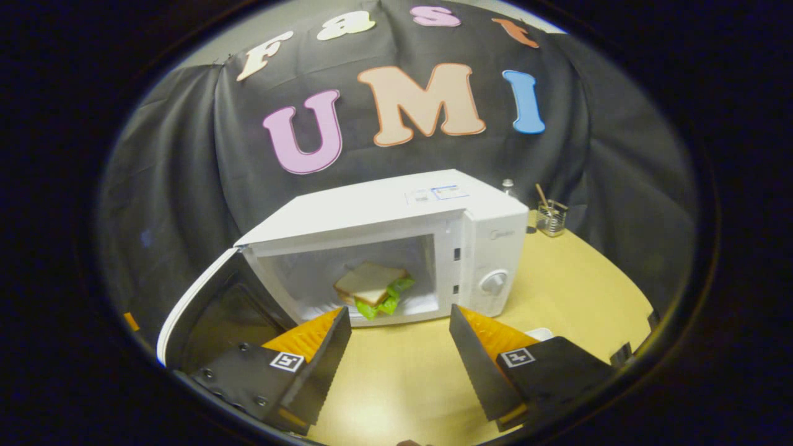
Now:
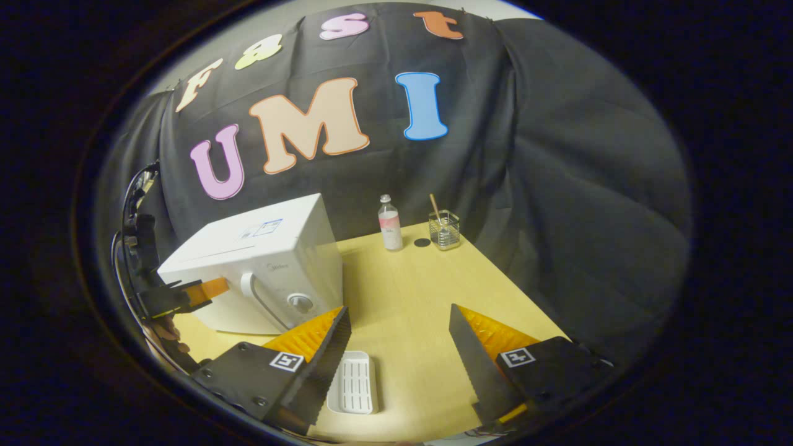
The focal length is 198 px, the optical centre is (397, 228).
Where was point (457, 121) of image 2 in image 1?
[551, 119]
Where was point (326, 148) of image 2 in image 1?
[445, 128]
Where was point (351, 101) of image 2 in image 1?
[468, 86]
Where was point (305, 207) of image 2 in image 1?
[465, 178]
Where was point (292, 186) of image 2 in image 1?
[399, 163]
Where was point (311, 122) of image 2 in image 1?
[431, 99]
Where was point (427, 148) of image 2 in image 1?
[530, 141]
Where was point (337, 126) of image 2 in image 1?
[457, 107]
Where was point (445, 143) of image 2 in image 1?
[542, 138]
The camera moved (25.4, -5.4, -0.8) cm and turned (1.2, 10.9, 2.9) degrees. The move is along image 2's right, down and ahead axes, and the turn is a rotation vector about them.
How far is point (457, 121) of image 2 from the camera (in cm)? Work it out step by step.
Match in image 1: (551, 119)
Lens distortion: too large to triangulate
Depth: about 57.4 cm
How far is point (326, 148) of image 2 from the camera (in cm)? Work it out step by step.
Match in image 1: (445, 128)
Lens distortion: too large to triangulate
Depth: about 55.1 cm
